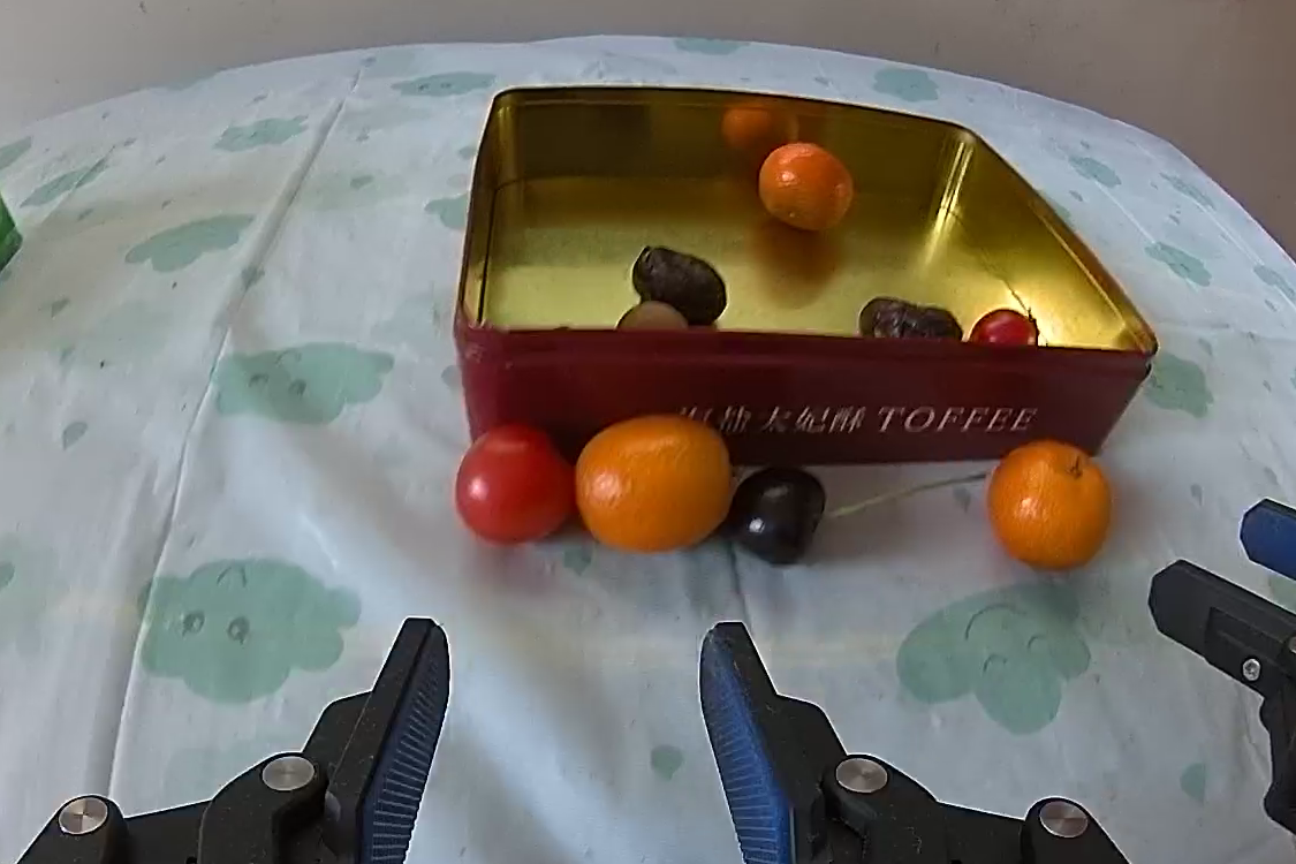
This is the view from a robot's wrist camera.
Operator: Would 'it's to the left of the dark cherry at (779, 514)' be a correct hint for locating the red tomato at (510, 483) in this photo?
Robot: yes
Operator: Someone faces the lens and wants the dark cherry at (779, 514). Starting from the red tomato at (510, 483), which way should they reach, their left or right?
Robot: left
